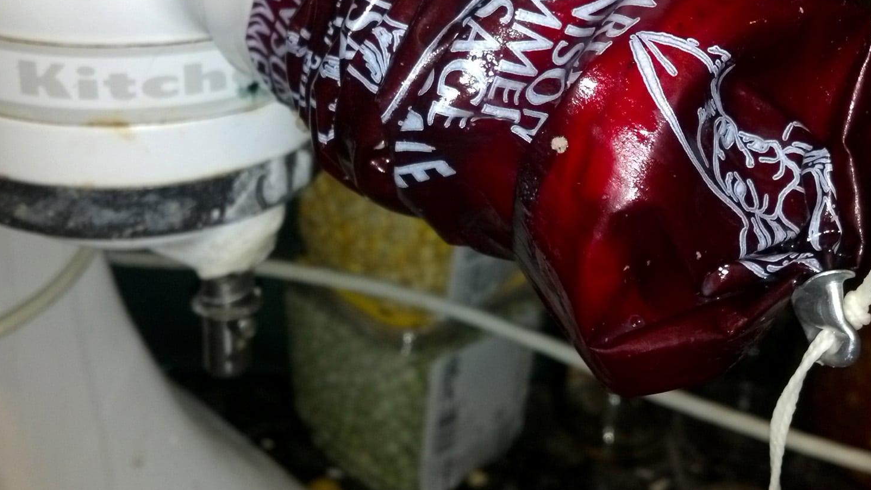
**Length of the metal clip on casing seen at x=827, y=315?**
1.9 cm

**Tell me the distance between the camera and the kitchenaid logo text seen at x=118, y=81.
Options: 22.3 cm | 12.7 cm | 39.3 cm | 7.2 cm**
39.3 cm

